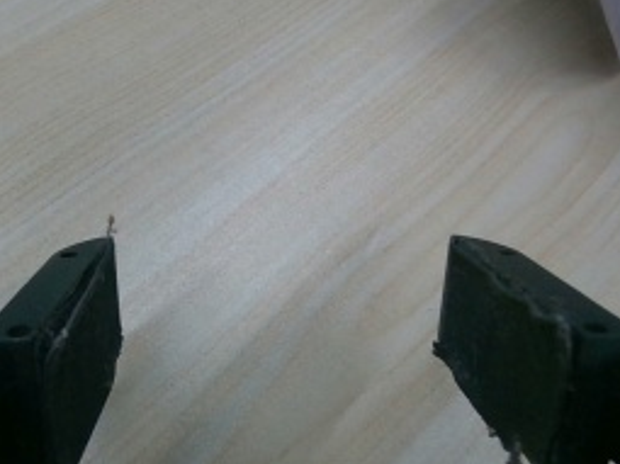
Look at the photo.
The distance between the camera and point 30,132 comes out to 0.131 m.
The distance between the lens and point 234,18 is 0.161 m.
Comparing point 164,285 with point 545,382, the nearer to the camera is point 545,382.
